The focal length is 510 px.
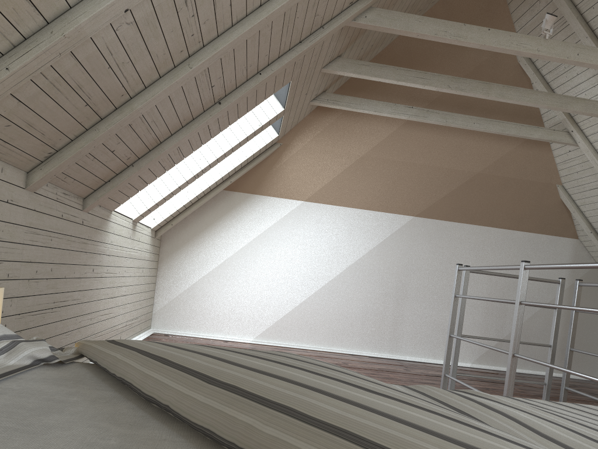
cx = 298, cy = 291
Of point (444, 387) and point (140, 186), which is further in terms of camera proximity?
point (444, 387)

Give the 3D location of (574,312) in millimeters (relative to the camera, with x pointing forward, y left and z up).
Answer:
(3283, -1760, -135)

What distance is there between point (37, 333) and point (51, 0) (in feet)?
4.18

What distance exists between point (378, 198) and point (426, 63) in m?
1.14

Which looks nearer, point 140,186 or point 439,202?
point 140,186

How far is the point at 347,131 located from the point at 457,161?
0.97 meters

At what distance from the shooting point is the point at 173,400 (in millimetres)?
514

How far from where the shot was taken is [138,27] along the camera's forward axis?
4.62 ft

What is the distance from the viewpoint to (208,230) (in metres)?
4.45

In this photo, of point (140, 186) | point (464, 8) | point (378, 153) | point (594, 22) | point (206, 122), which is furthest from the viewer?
point (378, 153)

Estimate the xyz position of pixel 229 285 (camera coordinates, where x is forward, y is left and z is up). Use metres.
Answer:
(4.48, 0.60, 0.05)

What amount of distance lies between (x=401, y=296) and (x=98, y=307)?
274 cm

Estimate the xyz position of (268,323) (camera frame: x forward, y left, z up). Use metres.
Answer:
(4.53, 0.27, -0.28)

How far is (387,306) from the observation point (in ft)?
15.2

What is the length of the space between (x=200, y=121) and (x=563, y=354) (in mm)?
4054

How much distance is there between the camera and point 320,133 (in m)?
4.14

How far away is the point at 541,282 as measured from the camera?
4.76 metres

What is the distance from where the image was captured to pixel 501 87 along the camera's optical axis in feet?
10.5

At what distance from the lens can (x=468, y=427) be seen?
0.38 m

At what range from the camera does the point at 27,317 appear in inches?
73.8

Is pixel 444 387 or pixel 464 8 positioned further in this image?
pixel 464 8

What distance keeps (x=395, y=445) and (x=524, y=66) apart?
4196 mm

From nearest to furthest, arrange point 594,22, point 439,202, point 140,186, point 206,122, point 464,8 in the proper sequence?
point 206,122 < point 140,186 < point 594,22 < point 464,8 < point 439,202
